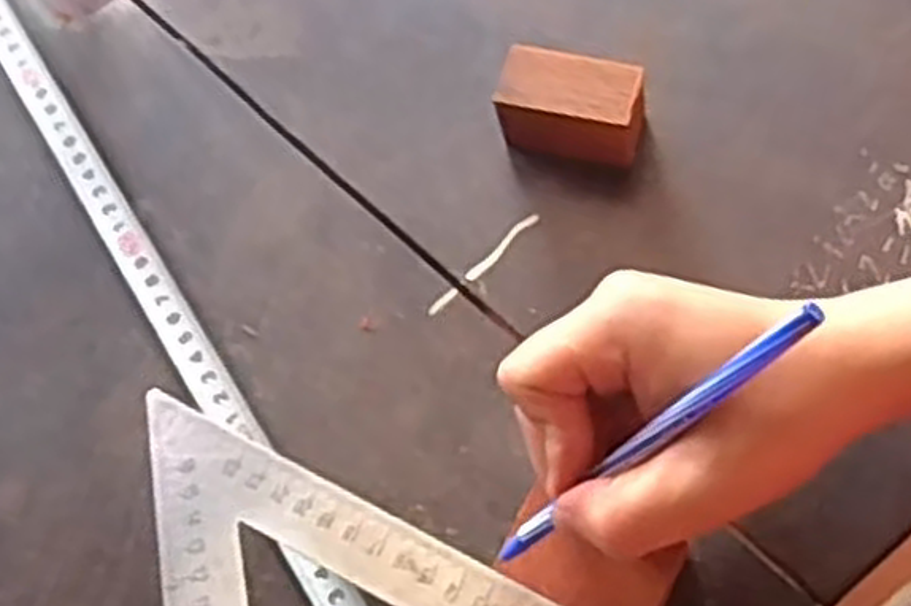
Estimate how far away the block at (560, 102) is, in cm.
46.0
